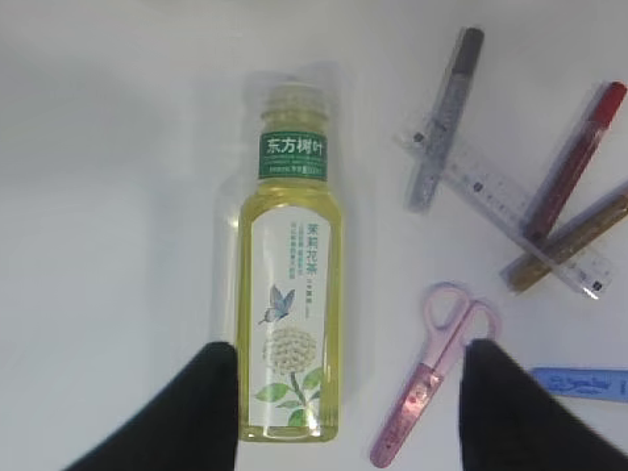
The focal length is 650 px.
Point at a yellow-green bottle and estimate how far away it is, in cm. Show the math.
Pixel: (290, 220)
Endpoints: (289, 83), (289, 441)
Apparent span = 441 - 83 = 358 px
Physical span: about 20.2 cm
Distance = focal length * physical span / apparent span = 650 * 20.2 / 358 = 36.7 cm
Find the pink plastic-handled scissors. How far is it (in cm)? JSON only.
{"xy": [448, 336], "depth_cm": 41.9}
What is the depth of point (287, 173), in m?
0.368
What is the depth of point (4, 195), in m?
0.403
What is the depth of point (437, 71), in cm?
43.6
